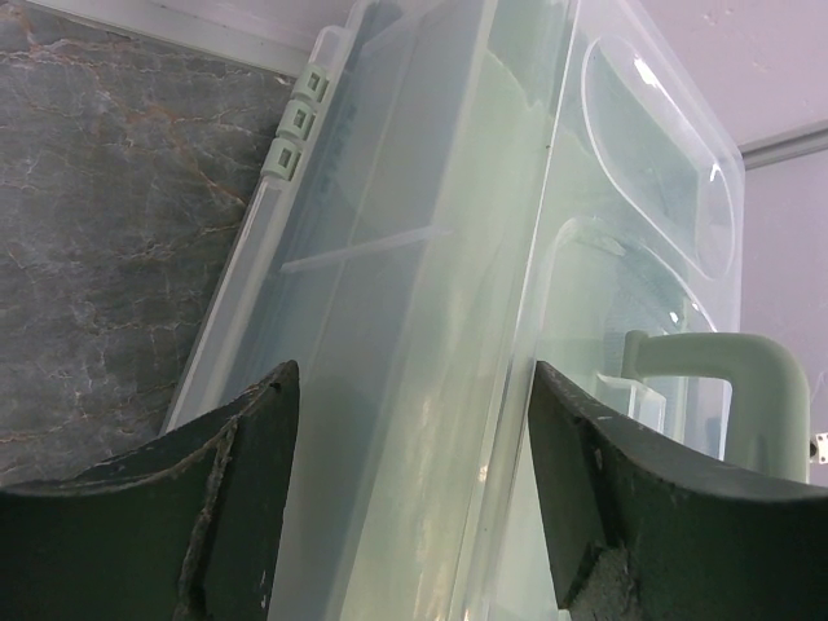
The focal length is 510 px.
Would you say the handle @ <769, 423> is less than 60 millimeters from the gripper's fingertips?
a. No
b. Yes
a. No
